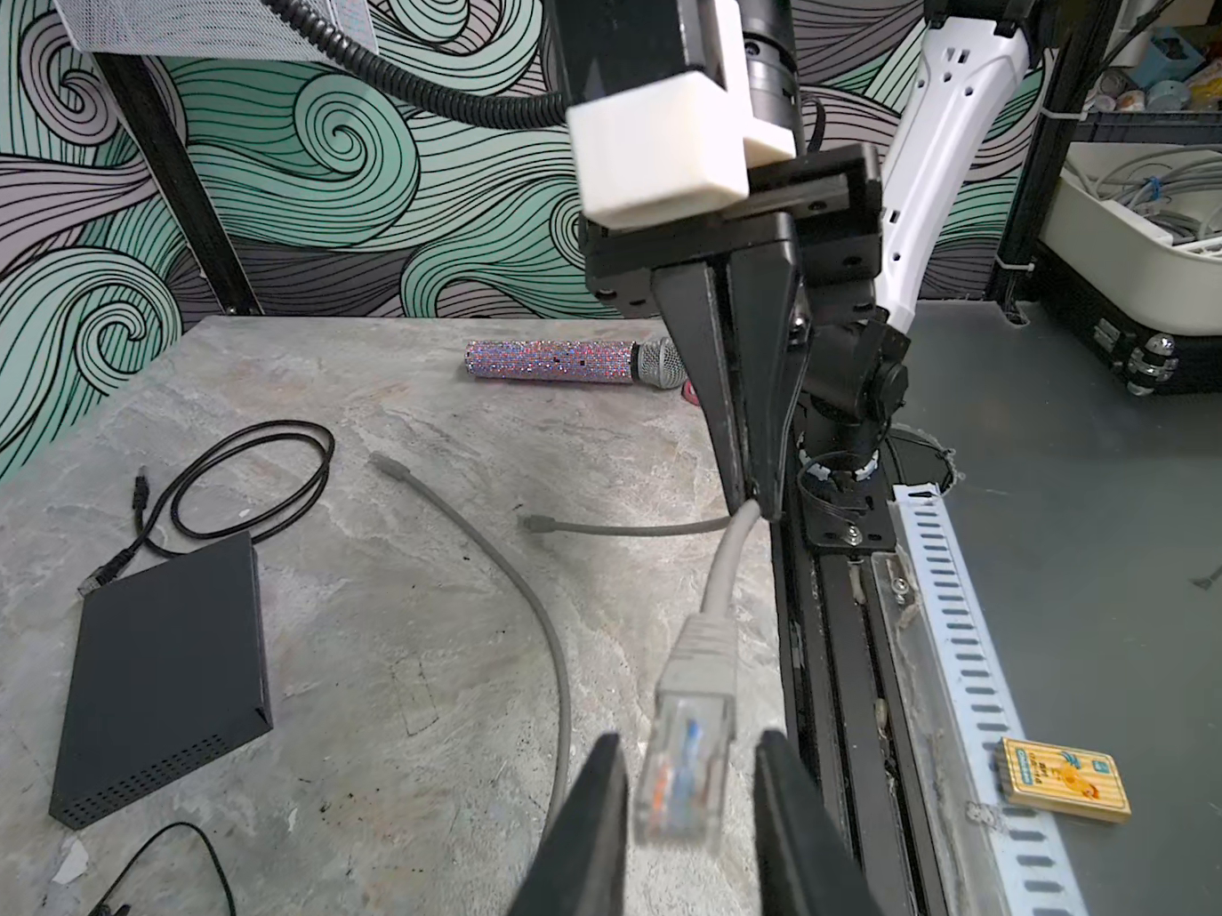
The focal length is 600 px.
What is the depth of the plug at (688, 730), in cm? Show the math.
Physical span ≈ 1.2 cm
Opposite edges: (653, 726), (733, 737)
Apparent span = √((733 - 653)² + (737 - 726)²) = 81 px
Distance = focal length · physical span / apparent span = 600 · 1.2 / 81 = 8.9 cm
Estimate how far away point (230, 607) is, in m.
0.42
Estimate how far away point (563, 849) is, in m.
0.07
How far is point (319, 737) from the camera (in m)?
0.38
